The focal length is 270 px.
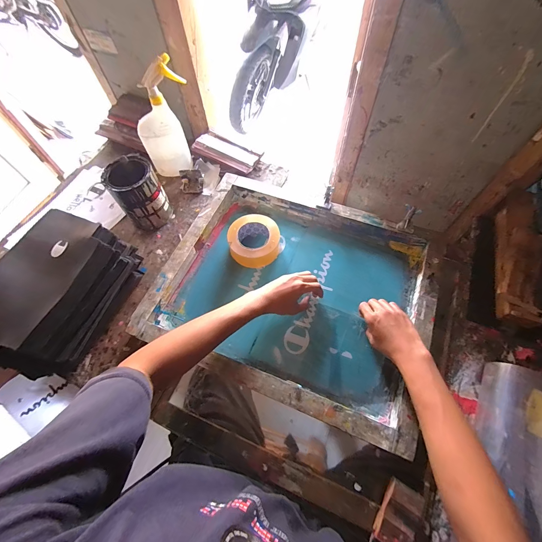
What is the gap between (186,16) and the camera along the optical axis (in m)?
0.609

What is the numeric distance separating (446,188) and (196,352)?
67.6 centimetres

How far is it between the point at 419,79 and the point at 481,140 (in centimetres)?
17.7

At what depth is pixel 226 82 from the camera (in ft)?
5.154

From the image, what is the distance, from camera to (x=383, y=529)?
0.401m

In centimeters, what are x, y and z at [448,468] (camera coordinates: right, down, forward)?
(22.1, 24.6, 33.4)

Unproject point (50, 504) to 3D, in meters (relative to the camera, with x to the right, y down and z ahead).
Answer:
(-0.163, 0.173, 0.201)

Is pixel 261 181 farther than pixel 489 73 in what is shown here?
Yes

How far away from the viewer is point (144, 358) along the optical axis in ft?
1.282

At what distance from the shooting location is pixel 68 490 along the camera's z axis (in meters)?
0.218

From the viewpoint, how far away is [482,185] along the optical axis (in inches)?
24.31

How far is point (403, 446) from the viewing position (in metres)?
0.437

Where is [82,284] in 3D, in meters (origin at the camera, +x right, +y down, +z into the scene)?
(-0.350, 0.025, 0.509)

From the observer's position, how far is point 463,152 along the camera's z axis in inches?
22.74

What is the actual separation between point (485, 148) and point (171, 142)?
2.360 ft

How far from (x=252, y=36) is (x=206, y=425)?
1648 mm

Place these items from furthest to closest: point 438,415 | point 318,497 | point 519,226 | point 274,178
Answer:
point 274,178 > point 519,226 > point 318,497 > point 438,415

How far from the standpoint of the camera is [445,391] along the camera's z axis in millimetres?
390

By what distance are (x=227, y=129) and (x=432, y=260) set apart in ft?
4.988

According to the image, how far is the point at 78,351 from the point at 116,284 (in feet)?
0.464

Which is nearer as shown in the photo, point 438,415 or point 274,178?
point 438,415

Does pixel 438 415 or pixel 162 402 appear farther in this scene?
pixel 162 402

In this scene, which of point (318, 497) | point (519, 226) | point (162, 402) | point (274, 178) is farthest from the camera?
point (274, 178)
